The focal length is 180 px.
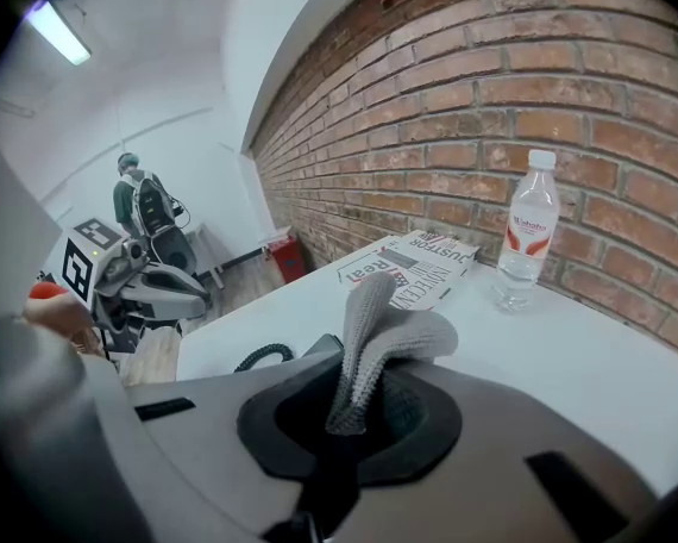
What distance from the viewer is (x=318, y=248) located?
3.924 feet

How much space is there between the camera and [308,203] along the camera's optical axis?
1.003m

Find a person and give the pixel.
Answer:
(125, 203)

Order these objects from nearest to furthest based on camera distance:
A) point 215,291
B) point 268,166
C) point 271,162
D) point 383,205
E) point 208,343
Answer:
1. point 208,343
2. point 383,205
3. point 271,162
4. point 268,166
5. point 215,291

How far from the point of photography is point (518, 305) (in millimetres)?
190

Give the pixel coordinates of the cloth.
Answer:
(382, 335)

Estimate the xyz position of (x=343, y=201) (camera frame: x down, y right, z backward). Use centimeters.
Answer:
(-27.9, 1.4, -68.9)

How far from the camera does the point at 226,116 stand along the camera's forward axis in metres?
1.696

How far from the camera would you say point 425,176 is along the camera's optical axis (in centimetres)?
34.9

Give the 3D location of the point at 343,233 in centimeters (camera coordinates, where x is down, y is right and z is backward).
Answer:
(-17.0, 1.8, -80.4)

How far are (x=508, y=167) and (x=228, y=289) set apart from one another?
2.466 metres

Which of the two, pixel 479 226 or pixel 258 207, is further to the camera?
pixel 258 207

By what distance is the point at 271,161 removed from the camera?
1.336m

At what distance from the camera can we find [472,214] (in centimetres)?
29.6

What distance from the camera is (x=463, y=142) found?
0.242m

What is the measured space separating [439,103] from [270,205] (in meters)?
2.196

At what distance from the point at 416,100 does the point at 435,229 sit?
0.974 ft

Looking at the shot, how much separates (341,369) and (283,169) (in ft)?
4.497

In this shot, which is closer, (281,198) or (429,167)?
(429,167)
